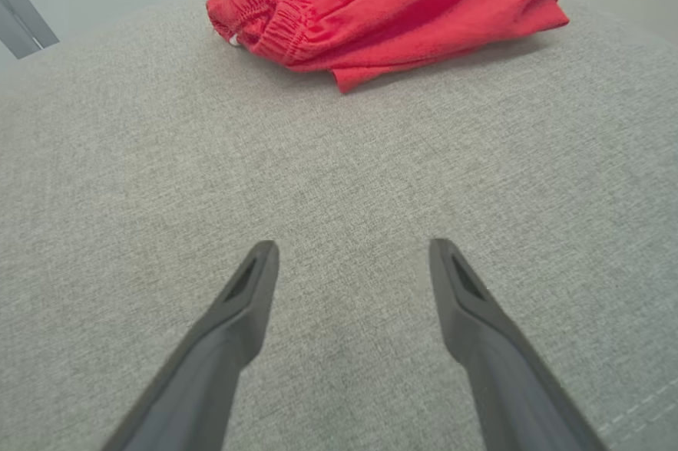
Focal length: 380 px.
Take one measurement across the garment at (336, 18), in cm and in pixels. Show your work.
Real size ≈ 19.9 cm
Edge pixels: (210, 18), (567, 18)
Size in pixels = 567 - 210 = 357 px
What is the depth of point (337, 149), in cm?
18.6
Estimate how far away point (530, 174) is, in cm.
16.7
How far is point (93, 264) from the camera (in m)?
0.17
